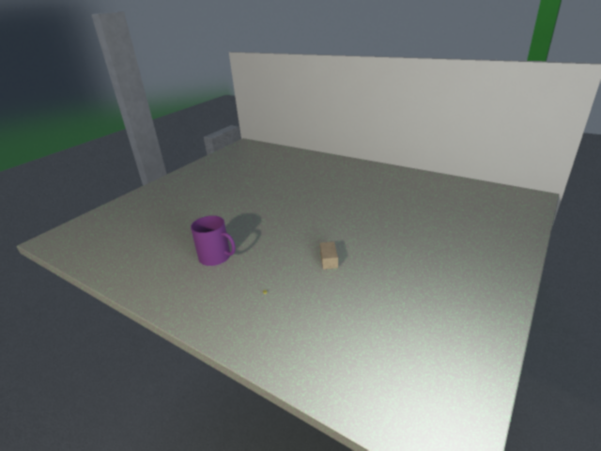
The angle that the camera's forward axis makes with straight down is 58°.
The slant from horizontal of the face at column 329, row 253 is 1°.
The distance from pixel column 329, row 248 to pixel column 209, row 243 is 31.2 cm.
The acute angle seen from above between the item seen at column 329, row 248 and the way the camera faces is 1°.
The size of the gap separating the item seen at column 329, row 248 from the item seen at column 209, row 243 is 22.5 cm.
